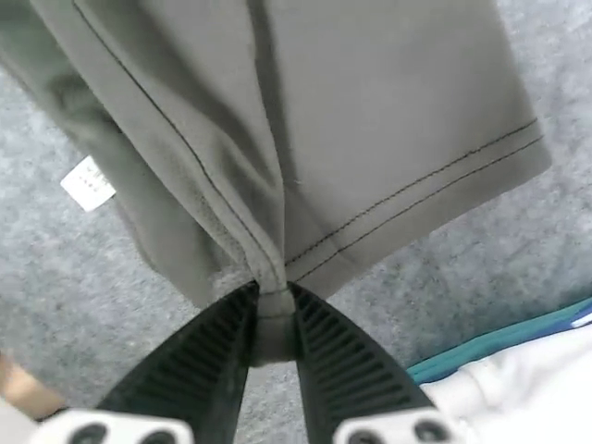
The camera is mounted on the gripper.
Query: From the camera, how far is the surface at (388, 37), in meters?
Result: From where the picture was taken, the surface at (388, 37) is about 0.146 meters away.
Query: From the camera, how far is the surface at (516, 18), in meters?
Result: From where the picture was taken, the surface at (516, 18) is about 0.161 meters away.
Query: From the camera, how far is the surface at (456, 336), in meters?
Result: From where the picture was taken, the surface at (456, 336) is about 0.208 meters away.
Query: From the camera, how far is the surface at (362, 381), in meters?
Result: From where the picture was taken, the surface at (362, 381) is about 0.090 meters away.
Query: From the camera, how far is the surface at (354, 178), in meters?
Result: From where the picture was taken, the surface at (354, 178) is about 0.163 meters away.
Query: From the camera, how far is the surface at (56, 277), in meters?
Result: From where the picture was taken, the surface at (56, 277) is about 0.170 meters away.
